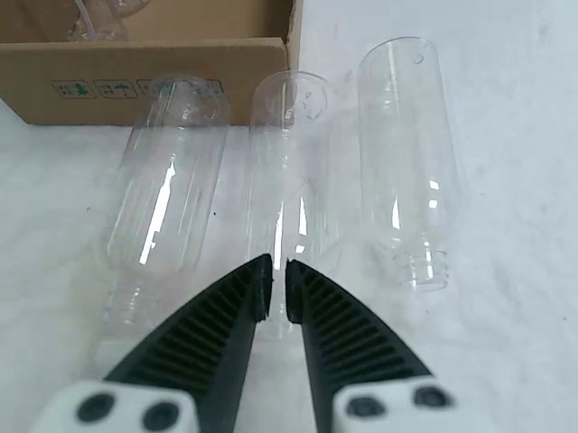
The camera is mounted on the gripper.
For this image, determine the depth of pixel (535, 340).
6.6 in

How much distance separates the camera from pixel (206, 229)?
7.8 in

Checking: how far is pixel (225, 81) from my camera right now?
7.9 in

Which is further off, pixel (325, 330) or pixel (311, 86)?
Pixel (311, 86)

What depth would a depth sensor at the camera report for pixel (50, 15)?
10.1 in

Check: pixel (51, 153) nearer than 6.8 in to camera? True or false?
False

